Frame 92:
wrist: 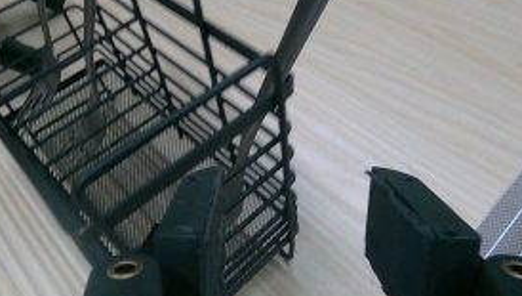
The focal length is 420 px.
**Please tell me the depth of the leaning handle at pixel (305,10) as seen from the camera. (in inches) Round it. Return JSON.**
{"answer_in": 4}

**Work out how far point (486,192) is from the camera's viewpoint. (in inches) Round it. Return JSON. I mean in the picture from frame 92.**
{"answer_in": 10}

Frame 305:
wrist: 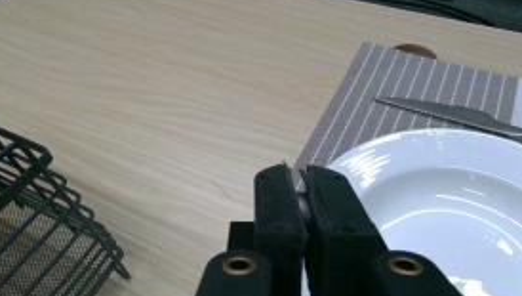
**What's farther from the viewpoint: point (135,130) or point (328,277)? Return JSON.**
{"answer": "point (135,130)"}

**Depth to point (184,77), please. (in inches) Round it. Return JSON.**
{"answer_in": 17}

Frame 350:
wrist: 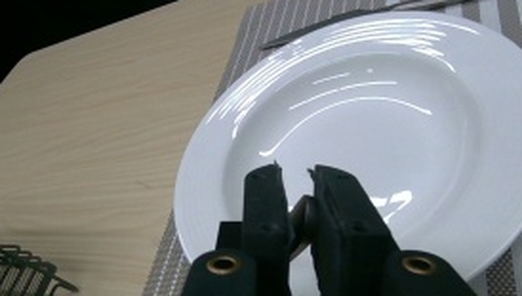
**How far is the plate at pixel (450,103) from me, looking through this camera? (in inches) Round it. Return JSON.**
{"answer_in": 9}

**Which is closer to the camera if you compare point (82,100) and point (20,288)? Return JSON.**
{"answer": "point (20,288)"}

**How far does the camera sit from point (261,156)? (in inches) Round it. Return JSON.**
{"answer_in": 11}

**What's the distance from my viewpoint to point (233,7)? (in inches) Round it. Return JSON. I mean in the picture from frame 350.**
{"answer_in": 19}

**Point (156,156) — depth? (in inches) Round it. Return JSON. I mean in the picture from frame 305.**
{"answer_in": 14}

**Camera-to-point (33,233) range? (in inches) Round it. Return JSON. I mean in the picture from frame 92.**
{"answer_in": 10}

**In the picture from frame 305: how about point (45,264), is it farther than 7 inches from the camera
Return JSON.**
{"answer": true}

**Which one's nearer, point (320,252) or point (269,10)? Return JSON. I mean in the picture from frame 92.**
{"answer": "point (320,252)"}

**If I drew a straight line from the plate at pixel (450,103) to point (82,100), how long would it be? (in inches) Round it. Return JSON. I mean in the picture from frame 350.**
{"answer_in": 17}

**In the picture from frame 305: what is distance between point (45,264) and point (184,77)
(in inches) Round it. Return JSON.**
{"answer_in": 9}

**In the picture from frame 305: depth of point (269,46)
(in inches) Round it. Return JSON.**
{"answer_in": 18}

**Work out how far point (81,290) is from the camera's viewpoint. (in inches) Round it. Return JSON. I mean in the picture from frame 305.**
{"answer_in": 11}

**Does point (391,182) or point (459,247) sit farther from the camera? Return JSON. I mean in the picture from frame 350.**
{"answer": "point (391,182)"}

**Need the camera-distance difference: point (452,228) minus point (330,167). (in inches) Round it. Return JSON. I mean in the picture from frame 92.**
{"answer_in": -8}

